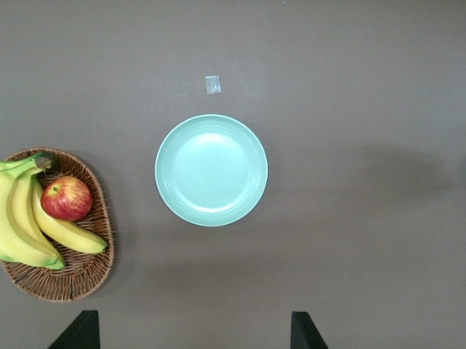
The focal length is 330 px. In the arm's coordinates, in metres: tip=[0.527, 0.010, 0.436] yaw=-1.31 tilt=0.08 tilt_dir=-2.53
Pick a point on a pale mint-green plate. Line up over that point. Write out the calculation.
Pale mint-green plate: pixel (212, 169)
Going straight down, the gripper lands at: (204, 190)
Offset right in the image: about 0.015 m
Offset up in the image: about 0.037 m
Image right, in the arm's axes = (cos(yaw), sin(yaw)) = (cos(-1.31), sin(-1.31)) = (0.258, -0.966)
Image up, in the arm's axes = (-sin(yaw), cos(yaw)) = (0.966, 0.258)
Move = offset right * image right + offset up * image up = 0.015 * (0.258, -0.966) + 0.037 * (0.966, 0.258) = (0.040, -0.005) m
New position = tip + move = (0.527, 0.010) + (0.040, -0.005) = (0.567, 0.005) m
Length of the move = sqrt(0.040^2 + (-0.005)^2) = 0.040 m
Lined up before the move (within 0.02 m)? 0.040 >= 0.02, so no
